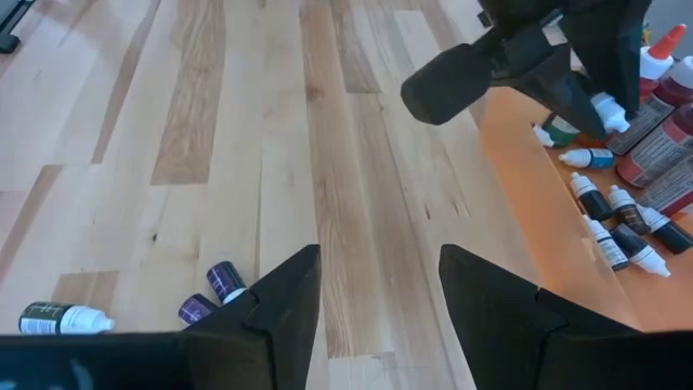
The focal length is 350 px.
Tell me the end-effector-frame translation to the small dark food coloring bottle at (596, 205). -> right by 20.0 centimetres; down by 5.4 centimetres; forward by 18.0 centimetres
